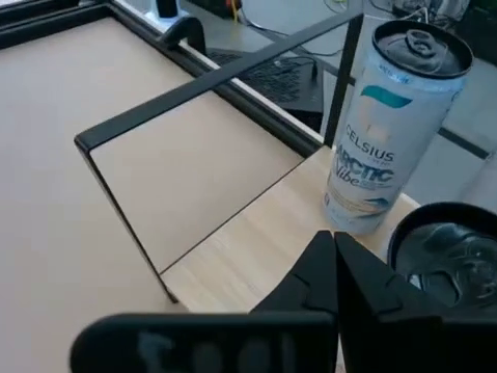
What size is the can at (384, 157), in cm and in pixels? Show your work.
Actual size ≈ 15.1 cm
Endpoints: (359, 232), (430, 25)
Size in pixels = √((430 - 359)² + (232 - 25)²) = 219 px
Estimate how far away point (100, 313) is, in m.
0.265
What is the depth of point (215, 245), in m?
0.267
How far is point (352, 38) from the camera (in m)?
0.250
